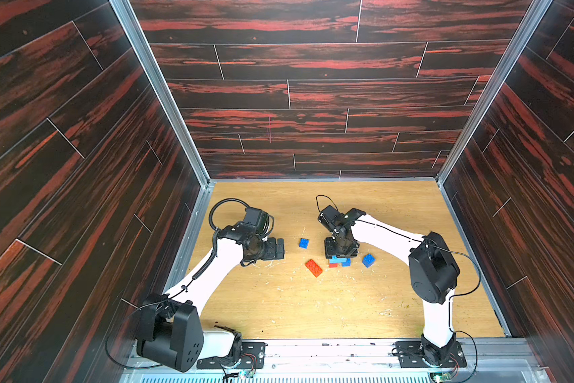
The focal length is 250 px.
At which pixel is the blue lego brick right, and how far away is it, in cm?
(368, 260), 91.7 cm
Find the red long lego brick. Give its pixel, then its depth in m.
(312, 266), 0.922 m
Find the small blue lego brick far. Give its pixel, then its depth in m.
(303, 243), 0.980 m
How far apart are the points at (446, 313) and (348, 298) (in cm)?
35.7
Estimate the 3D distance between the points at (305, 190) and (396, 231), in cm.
66.6
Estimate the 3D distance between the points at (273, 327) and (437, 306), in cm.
51.5
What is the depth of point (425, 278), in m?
0.49
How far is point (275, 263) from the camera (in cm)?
95.1
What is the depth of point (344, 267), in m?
0.93
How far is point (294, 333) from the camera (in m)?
0.80
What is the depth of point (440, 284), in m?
0.51
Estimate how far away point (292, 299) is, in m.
0.86
